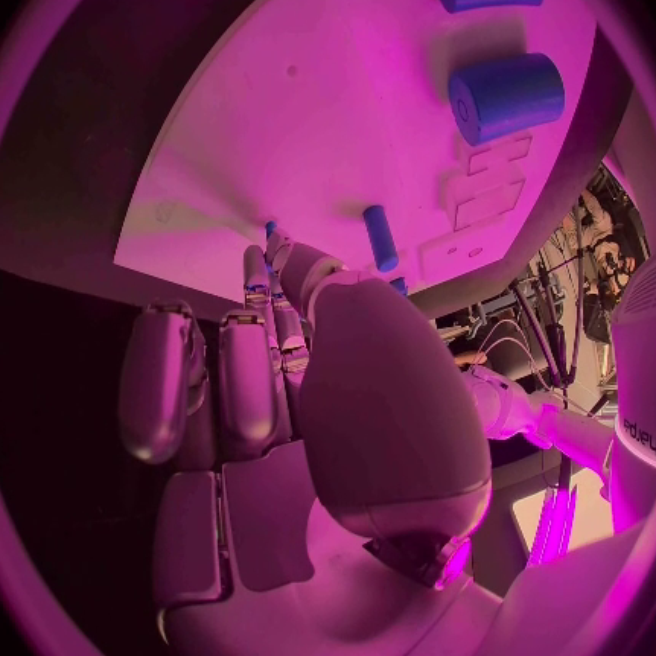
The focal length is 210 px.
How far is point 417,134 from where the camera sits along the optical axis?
96 mm

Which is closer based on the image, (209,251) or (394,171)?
(394,171)

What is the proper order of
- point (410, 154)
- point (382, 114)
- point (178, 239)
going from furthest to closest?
1. point (178, 239)
2. point (410, 154)
3. point (382, 114)

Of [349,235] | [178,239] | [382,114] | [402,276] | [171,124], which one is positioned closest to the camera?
[171,124]

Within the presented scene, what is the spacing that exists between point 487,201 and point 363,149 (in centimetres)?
11.8

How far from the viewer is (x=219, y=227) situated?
137mm

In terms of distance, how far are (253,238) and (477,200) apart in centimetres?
18.7

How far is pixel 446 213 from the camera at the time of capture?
0.162 meters

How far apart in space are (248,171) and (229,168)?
0.040 feet

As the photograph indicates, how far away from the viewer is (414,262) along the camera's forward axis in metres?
0.246

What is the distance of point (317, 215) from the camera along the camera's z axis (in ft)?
0.492

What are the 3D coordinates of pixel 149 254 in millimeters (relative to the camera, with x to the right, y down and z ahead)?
(-161, -51, 139)

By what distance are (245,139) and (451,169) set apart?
5.66 inches

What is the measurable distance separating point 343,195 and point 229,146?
8.2 cm

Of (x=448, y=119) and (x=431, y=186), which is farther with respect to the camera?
(x=431, y=186)

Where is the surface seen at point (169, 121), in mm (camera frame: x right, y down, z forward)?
(-78, -80, 61)

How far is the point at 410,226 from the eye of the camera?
18.2cm

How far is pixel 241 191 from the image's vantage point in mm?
114

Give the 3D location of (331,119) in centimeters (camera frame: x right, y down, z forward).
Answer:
(0.2, -8.7, 8.5)

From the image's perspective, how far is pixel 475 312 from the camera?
1.222 m

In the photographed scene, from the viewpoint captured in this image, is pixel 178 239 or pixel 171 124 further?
pixel 178 239

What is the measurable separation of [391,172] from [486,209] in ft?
0.321

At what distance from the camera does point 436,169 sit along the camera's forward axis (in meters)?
0.121
